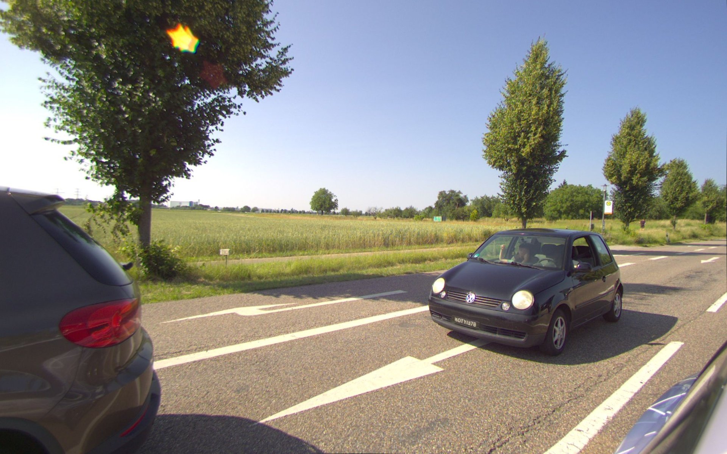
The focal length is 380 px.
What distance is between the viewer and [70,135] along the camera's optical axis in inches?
328

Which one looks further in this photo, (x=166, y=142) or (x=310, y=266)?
(x=310, y=266)

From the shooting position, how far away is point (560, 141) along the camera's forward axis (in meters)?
20.0

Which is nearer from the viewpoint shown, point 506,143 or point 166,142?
point 166,142

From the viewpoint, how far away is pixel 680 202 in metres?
46.2

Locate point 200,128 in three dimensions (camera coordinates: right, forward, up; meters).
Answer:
(-3.77, 8.96, 2.15)

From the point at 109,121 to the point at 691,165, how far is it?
6116cm

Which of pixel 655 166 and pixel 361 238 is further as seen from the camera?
pixel 655 166

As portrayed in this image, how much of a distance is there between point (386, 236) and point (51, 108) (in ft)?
53.0

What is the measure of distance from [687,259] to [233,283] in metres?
18.6

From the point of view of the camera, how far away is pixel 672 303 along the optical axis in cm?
713

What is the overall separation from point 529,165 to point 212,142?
16.4 meters

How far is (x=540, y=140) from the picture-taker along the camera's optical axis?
19.4 metres

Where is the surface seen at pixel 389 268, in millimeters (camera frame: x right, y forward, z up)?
(1074, 13090, -1515)

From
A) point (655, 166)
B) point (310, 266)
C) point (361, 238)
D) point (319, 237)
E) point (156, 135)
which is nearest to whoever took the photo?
point (156, 135)

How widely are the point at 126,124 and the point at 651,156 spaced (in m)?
39.2

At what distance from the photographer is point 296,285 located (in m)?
8.79

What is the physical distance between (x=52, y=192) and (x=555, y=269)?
191 inches

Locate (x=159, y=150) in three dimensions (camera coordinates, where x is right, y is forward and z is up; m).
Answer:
(-4.34, 8.18, 1.52)

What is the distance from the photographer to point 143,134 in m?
7.69

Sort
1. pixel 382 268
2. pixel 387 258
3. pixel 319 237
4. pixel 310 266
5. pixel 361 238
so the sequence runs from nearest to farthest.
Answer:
pixel 310 266
pixel 382 268
pixel 387 258
pixel 319 237
pixel 361 238

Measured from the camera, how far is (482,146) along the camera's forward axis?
21.9 meters

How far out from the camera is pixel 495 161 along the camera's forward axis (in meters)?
21.7
